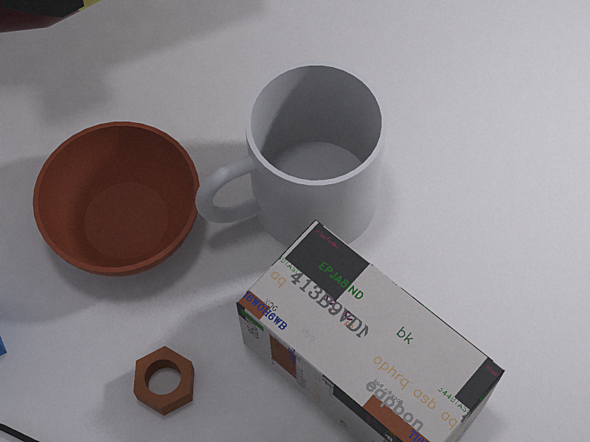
Need depth of the spot at pixel [377, 188] from the camera. Report lengths in inches.
Answer:
25.7 in
By what amount is the spot at pixel [286, 43] deeper than the box near [363, 345], in inches?
Answer:
6.4 in
Kindly provide the distance between the nut near [158, 363] and the bowl near [116, 198]. Report lengths in inches.
Answer:
4.5 in
checking depth order, the spot at pixel [140, 101] or the spot at pixel [270, 328] nearer the camera?
Answer:
the spot at pixel [270, 328]
Has the bowl near [116, 198] got more than 20 in of space between it and the camera? Write 1 for yes and 0 for no.
Answer:
1
What's the distance to the nut near [158, 363] from the camera position, in inches?
Answer:
25.1 in
I'd like the distance from the camera to the spot at pixel [261, 227]. Report lengths in inches.
Answer:
26.9 in
How far do you reckon the spot at pixel [140, 101] is from the box near [363, 345], in inches?
Answer:
9.7 in
